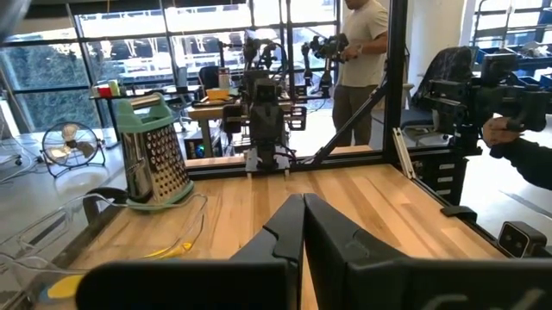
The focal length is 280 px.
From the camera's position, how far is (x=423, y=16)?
377.6cm

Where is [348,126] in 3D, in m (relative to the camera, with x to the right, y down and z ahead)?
(0.195, -0.087, 0.770)

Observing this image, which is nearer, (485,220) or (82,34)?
(485,220)

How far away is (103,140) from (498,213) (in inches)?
170.02

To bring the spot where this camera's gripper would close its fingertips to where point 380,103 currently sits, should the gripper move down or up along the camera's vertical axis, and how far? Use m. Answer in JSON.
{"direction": "up", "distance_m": 0.166}

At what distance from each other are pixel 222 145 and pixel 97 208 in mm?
2222

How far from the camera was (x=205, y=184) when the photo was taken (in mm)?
761

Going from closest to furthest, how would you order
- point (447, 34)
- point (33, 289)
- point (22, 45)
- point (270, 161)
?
point (33, 289)
point (270, 161)
point (447, 34)
point (22, 45)

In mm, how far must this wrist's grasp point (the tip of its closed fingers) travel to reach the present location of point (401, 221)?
495

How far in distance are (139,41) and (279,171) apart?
427.9 cm

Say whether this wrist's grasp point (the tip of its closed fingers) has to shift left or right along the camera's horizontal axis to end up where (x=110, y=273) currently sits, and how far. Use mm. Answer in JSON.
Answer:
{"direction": "left", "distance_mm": 31}

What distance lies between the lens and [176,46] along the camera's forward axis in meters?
4.144

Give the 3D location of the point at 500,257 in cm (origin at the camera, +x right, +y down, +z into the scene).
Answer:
(34.3, 15.5, 42.5)

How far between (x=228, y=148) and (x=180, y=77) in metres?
1.804

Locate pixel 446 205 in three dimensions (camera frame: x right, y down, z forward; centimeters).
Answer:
(35.1, 10.0, 57.7)

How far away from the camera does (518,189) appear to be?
2.243 metres

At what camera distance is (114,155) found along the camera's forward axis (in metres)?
3.744

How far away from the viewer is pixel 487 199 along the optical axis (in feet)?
7.033

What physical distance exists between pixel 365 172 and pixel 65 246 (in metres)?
0.689

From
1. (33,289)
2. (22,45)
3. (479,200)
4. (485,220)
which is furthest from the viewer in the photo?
(22,45)

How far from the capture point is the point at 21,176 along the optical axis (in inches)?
130.43

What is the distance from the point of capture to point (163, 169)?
0.631m

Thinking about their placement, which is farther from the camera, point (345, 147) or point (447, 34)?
point (447, 34)

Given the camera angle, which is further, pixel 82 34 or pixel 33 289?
pixel 82 34

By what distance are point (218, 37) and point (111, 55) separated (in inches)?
64.33

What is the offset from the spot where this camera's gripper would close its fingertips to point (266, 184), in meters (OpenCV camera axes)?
(-0.041, 0.053, 0.631)

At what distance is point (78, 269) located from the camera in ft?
1.541
